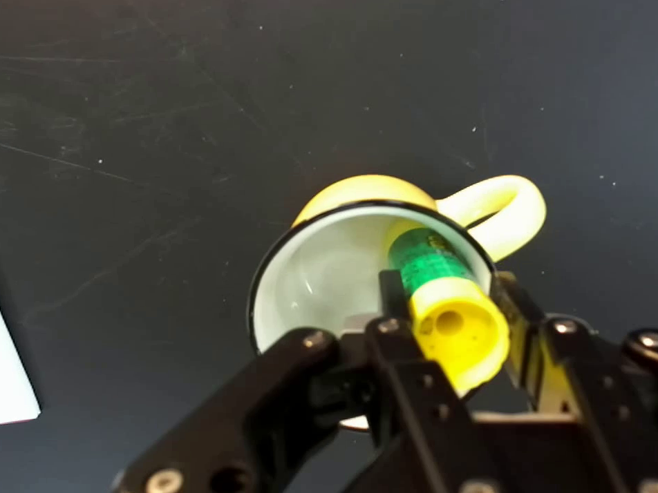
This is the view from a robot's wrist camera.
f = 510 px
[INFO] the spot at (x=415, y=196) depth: 22.8 cm
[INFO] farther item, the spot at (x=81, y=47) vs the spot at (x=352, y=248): the spot at (x=81, y=47)
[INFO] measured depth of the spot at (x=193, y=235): 27.6 cm
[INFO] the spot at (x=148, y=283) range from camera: 28.6 cm
